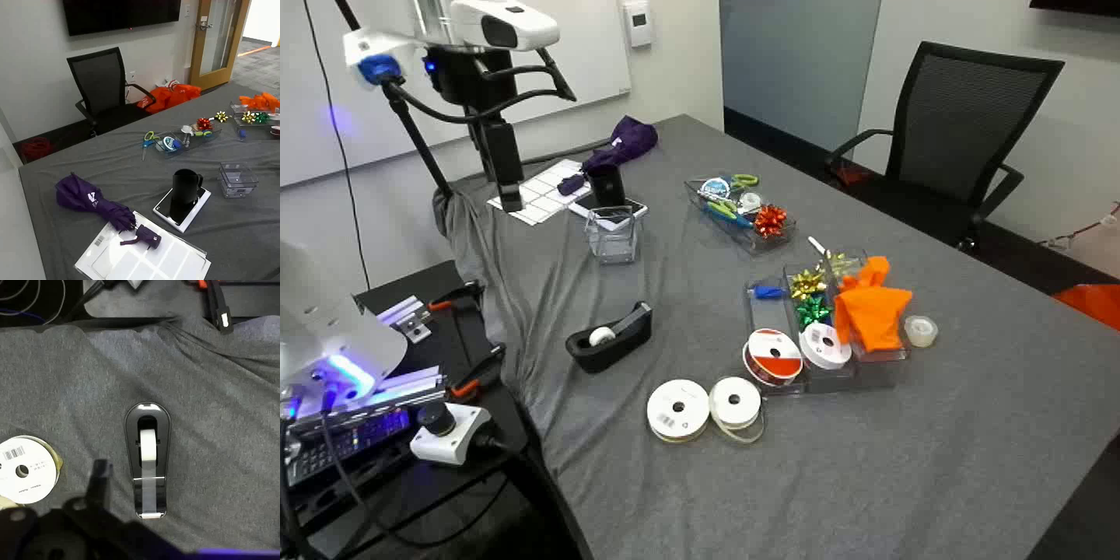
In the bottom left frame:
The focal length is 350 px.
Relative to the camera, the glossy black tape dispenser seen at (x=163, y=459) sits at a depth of 47.2 centimeters.
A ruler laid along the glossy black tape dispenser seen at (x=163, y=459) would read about 15.8 centimeters.
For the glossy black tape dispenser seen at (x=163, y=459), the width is 5.4 centimeters.
